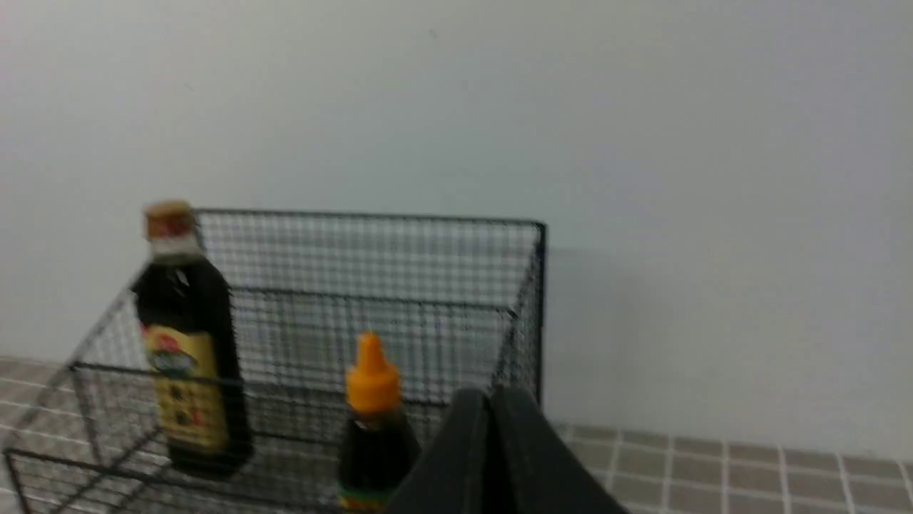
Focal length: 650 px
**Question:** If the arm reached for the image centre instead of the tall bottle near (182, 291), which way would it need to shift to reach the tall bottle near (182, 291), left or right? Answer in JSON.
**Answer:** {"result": "left"}

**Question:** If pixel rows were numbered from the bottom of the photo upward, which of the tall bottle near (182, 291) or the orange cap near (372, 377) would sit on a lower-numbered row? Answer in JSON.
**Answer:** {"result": "the orange cap"}

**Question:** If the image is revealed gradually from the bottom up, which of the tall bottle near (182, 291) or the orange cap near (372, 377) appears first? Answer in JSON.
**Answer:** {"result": "the orange cap"}

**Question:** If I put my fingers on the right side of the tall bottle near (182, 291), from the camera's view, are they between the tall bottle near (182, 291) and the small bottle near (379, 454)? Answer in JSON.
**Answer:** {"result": "yes"}

